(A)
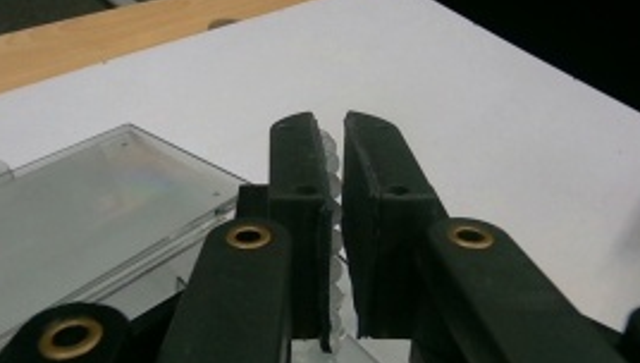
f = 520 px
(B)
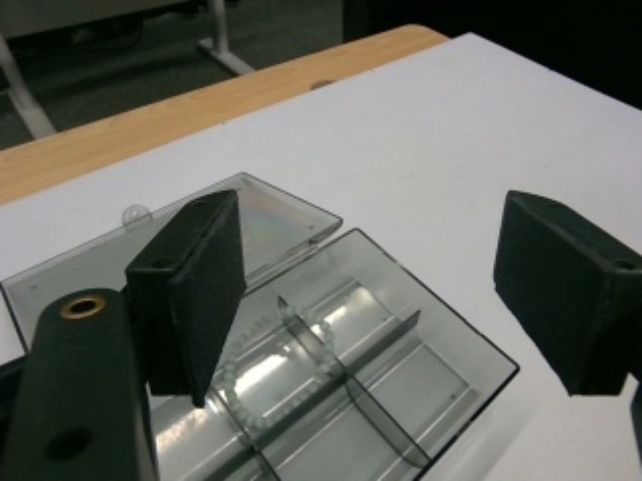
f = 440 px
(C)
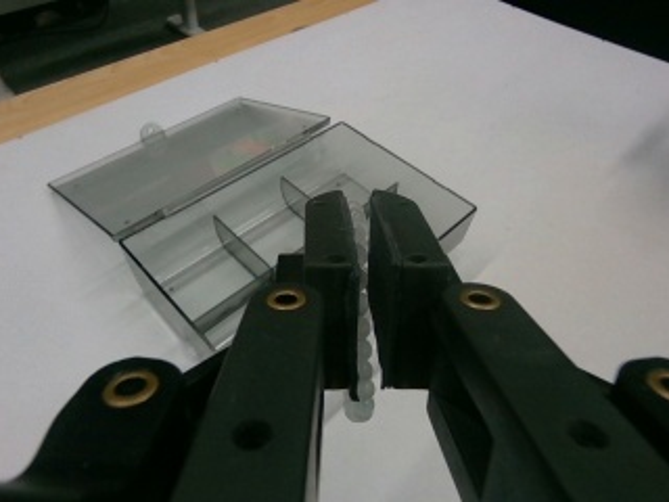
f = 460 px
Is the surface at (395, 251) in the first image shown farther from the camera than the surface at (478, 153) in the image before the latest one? Nope
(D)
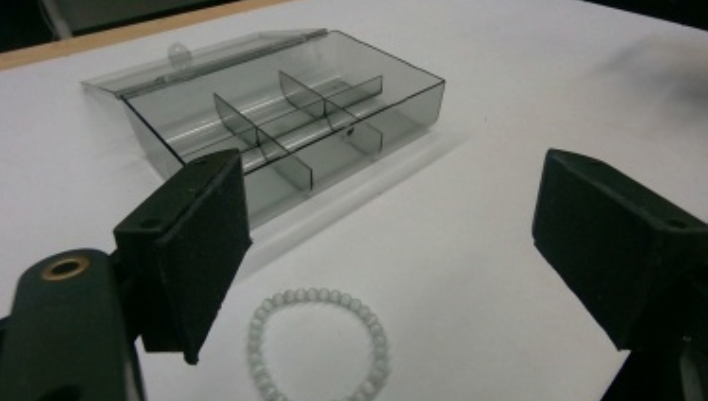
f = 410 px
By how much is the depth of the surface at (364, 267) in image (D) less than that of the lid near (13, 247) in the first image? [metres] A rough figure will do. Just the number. 0.04
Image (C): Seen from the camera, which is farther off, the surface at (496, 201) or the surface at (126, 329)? surface at (496, 201)
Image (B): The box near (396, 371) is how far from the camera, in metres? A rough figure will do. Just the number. 0.25
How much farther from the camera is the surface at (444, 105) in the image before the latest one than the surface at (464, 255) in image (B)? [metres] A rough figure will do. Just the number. 0.13
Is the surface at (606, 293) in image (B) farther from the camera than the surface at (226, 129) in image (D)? Nope
